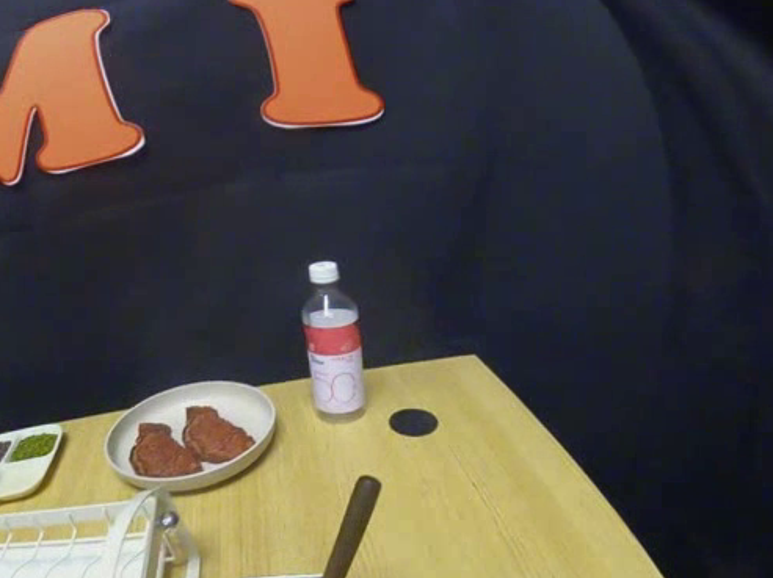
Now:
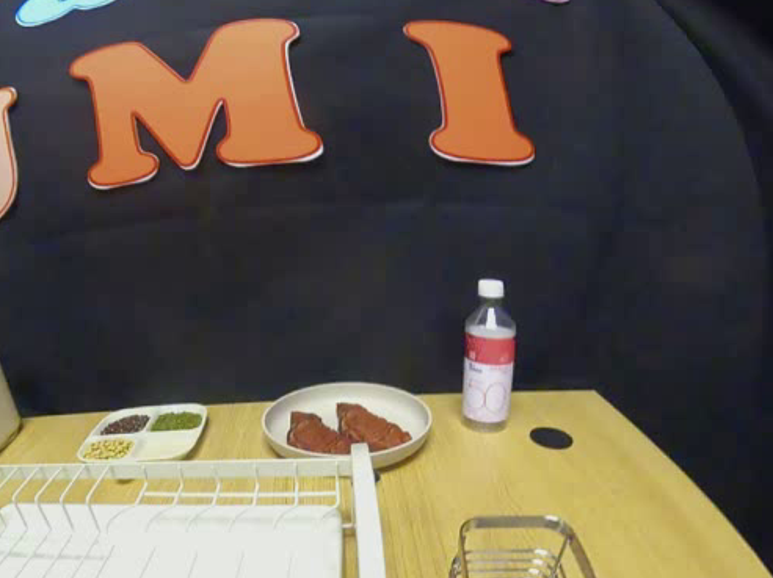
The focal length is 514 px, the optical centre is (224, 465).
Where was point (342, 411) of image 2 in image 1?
[190, 416]
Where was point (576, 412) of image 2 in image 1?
[447, 385]
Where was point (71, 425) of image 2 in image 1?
out of view
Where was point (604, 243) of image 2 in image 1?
[474, 195]
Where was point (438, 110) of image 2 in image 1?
[269, 77]
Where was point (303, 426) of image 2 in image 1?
[148, 441]
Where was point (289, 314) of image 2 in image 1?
[134, 315]
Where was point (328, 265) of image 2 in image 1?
[165, 260]
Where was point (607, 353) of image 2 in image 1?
[487, 310]
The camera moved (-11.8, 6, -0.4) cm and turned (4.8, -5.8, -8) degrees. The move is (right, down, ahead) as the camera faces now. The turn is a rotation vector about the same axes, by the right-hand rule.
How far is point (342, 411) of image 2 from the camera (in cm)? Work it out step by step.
In image 1: (190, 416)
Lens distortion: too large to triangulate
Depth ~ 61.5 cm
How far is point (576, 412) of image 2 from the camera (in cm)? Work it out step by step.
In image 1: (447, 385)
Lens distortion: too large to triangulate
Depth ~ 55.1 cm
